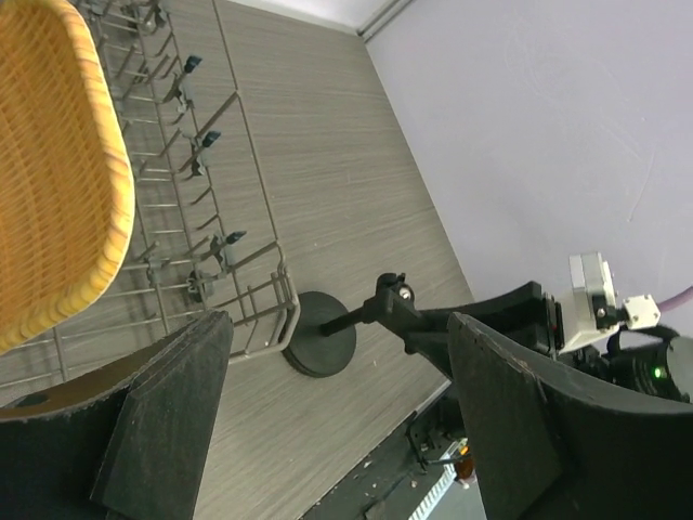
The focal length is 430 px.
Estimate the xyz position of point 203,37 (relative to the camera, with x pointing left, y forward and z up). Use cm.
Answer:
(20.7, 60.2, 32.1)

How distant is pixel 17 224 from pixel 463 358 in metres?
0.285

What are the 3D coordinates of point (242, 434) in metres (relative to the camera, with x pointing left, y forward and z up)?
(0.113, 0.454, -0.185)

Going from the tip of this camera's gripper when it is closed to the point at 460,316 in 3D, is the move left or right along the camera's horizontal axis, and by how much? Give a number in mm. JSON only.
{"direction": "right", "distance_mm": 38}

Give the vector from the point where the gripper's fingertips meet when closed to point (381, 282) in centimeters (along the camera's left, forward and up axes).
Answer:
(-3.8, 28.9, -0.2)

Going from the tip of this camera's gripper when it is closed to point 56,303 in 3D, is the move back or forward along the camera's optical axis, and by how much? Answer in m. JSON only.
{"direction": "forward", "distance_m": 0.080}

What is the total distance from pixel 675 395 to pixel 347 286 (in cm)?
41.5

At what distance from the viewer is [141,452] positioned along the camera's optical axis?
0.269 feet

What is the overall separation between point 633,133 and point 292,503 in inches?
29.39

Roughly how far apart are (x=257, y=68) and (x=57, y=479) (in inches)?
27.30

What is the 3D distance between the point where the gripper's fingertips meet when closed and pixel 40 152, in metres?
0.224

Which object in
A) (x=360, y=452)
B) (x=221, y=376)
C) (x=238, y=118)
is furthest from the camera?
(x=238, y=118)

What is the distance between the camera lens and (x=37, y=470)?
56 millimetres

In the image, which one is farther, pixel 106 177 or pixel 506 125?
pixel 506 125

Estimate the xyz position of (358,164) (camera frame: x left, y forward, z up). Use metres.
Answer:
(-0.020, 0.765, 0.177)

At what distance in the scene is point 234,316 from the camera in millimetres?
494

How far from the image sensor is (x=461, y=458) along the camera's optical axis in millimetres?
678

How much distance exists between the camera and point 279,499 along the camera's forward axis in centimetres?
45.9

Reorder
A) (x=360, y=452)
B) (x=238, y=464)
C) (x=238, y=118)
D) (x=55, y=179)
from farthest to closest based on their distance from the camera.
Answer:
(x=238, y=118) → (x=360, y=452) → (x=238, y=464) → (x=55, y=179)

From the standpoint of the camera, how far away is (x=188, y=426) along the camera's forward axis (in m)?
0.106

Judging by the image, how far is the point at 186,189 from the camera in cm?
50.5

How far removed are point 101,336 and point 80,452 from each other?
1.249 feet

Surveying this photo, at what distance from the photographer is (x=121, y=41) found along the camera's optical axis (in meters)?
0.497

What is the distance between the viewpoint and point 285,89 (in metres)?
0.691

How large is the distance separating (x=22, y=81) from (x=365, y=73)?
0.734 meters

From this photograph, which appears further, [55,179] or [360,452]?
[360,452]

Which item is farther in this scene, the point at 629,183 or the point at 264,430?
the point at 629,183
